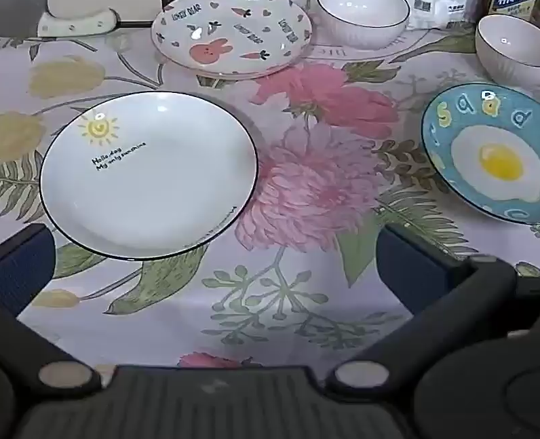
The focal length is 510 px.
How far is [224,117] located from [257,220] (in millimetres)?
112

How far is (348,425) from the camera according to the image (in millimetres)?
59

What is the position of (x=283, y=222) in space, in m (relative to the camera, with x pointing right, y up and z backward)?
(0.013, -0.003, -0.460)

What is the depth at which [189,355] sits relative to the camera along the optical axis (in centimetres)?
40.2

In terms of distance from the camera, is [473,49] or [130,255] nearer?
[130,255]

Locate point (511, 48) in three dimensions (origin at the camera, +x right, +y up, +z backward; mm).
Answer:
(332, 211, -602)

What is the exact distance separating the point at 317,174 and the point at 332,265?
0.10 m

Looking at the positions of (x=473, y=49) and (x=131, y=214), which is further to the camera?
(x=473, y=49)

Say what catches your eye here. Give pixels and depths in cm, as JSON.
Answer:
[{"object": "bunny plate", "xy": [231, 31], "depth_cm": 62.6}, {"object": "cleaver", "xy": [13, 5], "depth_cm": 58.3}, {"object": "flowered cloth", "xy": [272, 302], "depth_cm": 41.6}, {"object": "white sun plate", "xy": [148, 174], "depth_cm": 48.1}]

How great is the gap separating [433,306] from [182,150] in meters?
0.43

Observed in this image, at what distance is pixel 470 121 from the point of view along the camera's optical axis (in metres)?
0.54

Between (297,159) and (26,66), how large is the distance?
1.199ft

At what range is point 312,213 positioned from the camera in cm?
46.9

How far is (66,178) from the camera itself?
1.493 feet

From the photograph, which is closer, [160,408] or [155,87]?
[160,408]

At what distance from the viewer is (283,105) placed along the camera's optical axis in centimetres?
55.2

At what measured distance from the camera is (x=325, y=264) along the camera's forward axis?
1.434 ft

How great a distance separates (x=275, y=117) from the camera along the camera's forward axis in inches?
21.23
